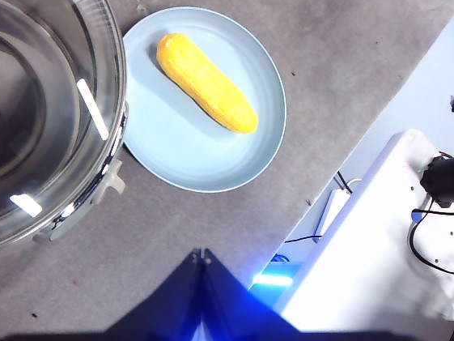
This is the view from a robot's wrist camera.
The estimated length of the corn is 14cm.
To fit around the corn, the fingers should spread 4cm.
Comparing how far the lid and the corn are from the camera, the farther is the corn.
